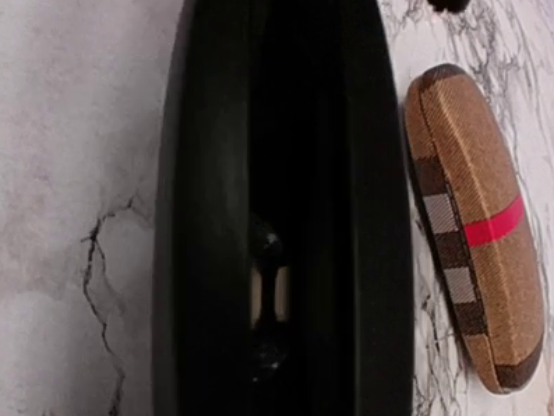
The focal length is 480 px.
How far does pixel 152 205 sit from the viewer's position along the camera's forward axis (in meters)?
0.125

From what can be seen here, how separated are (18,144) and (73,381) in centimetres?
5.8

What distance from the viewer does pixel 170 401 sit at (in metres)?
0.066

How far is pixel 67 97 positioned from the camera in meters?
0.114

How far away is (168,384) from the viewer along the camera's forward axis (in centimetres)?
6.7

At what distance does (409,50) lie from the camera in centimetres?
23.5

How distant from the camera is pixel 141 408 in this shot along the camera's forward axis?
0.364 feet

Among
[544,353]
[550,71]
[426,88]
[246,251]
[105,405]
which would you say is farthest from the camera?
[550,71]

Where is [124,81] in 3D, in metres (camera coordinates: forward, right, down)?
(0.126, -0.042, -0.035)

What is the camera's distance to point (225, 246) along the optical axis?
69mm

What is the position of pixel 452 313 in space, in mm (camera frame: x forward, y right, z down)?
(215, 84, 49)

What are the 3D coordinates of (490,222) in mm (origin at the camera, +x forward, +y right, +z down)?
(183, 87, 5)

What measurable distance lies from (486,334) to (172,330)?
0.170 metres

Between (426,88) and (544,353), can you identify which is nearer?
(426,88)

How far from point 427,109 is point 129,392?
0.152 metres

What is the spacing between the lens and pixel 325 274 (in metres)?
0.077

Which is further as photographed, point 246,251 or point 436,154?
point 436,154

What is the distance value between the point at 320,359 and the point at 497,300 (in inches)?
5.61

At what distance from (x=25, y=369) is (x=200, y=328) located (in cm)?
5.7

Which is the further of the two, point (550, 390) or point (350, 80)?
point (550, 390)

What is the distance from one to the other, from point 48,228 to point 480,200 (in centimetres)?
15.7

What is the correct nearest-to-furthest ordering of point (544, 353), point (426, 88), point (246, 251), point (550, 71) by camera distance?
1. point (246, 251)
2. point (426, 88)
3. point (544, 353)
4. point (550, 71)

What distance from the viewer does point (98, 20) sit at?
0.124 m
